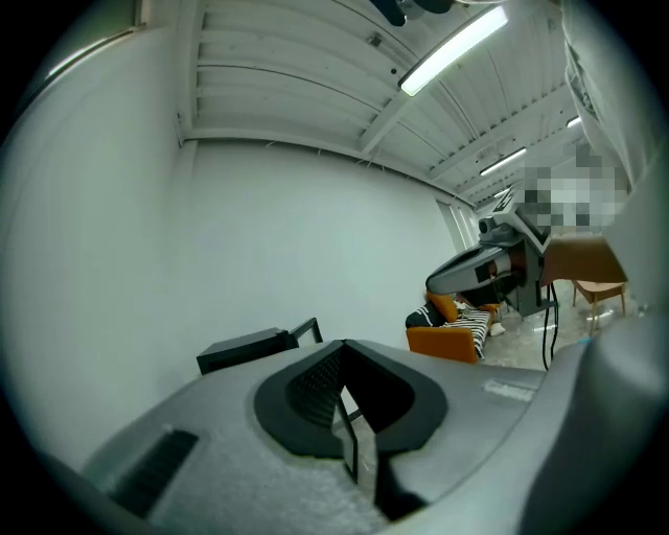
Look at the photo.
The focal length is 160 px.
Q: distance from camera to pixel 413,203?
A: 2.344 m.
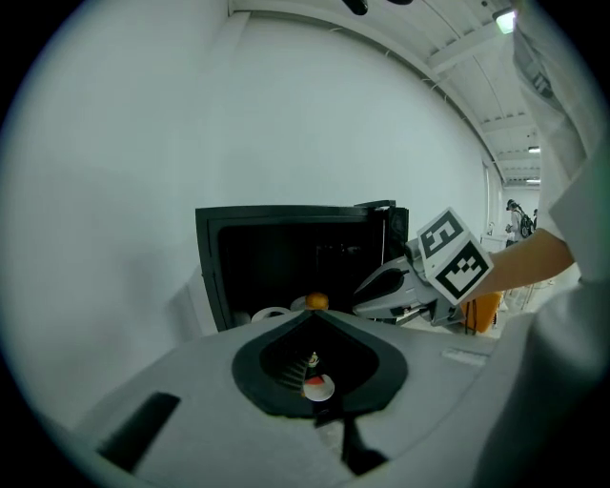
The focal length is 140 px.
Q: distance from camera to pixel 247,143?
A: 0.537 m.
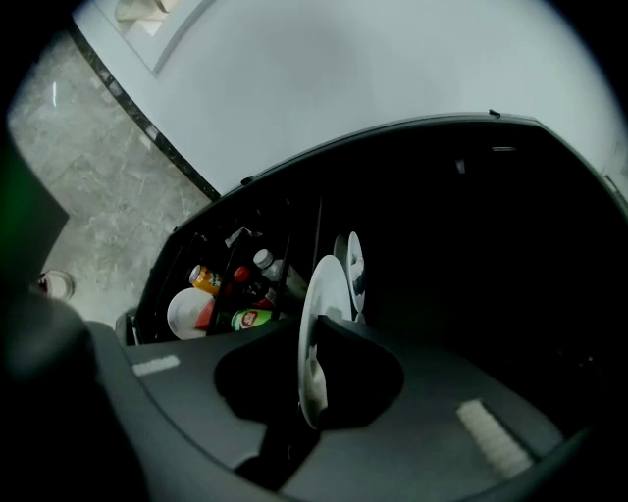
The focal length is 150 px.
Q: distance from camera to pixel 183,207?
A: 0.549 m.
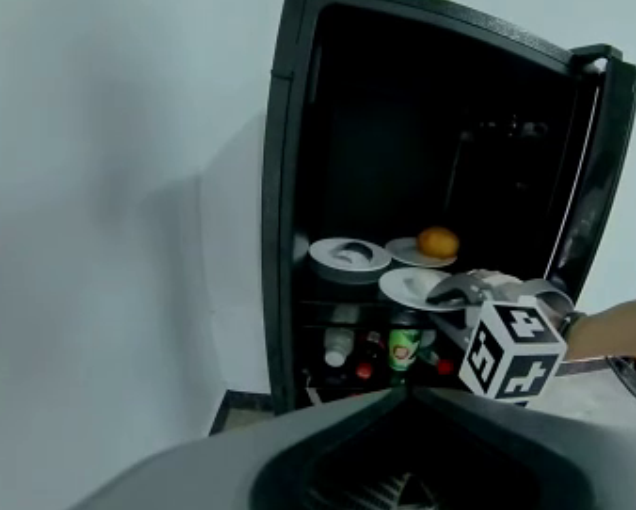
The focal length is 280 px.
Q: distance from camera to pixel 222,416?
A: 0.876 m.
